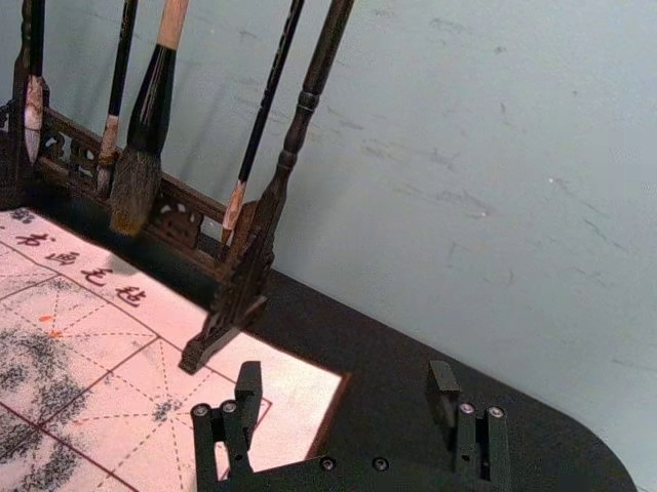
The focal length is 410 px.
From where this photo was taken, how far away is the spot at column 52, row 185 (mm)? 402 mm
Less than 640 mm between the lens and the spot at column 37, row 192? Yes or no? yes
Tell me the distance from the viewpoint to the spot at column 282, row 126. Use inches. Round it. 16 in
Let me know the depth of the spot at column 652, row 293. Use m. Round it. 0.36 m
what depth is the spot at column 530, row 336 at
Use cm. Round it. 40 cm
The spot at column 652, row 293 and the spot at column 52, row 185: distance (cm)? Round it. 58 cm
